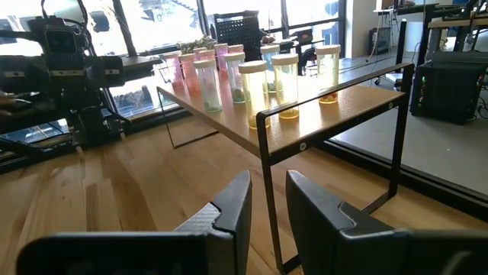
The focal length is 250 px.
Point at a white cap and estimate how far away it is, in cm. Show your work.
Location: (256, 66)
Edges: (238, 69), (267, 65)
Size in the image = sqrt((267 - 238)^2 + (69 - 65)^2) = 29 px
Real size: about 2.9 cm
Depth = focal length * real size / size in the image = 250 * 2.9 / 29 = 25.0 cm
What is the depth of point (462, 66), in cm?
208.8
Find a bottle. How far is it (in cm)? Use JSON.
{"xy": [328, 53], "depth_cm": 25.9}
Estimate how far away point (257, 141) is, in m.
0.216
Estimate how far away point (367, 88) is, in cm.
31.7
